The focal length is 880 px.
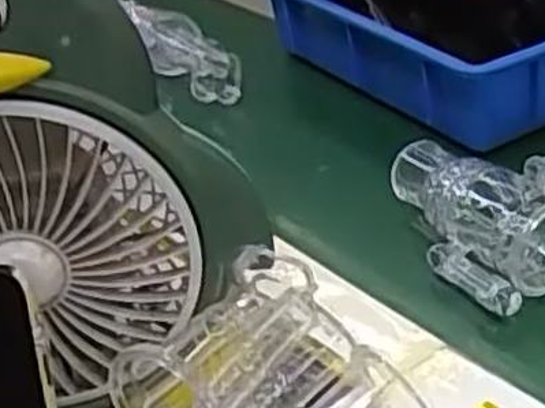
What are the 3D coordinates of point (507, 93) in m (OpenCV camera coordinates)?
(0.213, -0.103, 0.793)

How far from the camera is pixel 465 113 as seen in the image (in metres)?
0.817

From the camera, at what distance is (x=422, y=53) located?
2.616ft

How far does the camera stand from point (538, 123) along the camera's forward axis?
2.748 ft

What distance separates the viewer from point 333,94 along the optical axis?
1014 mm

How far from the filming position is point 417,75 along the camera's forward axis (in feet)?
2.748

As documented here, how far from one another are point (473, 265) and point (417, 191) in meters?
0.108

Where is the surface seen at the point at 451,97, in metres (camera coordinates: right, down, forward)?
(0.164, -0.099, 0.809)

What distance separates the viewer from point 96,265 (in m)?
0.542

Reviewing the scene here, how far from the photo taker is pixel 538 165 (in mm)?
666

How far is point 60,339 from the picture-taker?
548 millimetres

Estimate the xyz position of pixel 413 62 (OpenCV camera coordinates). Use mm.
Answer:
(130, -131, 820)

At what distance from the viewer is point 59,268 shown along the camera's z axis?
519 millimetres
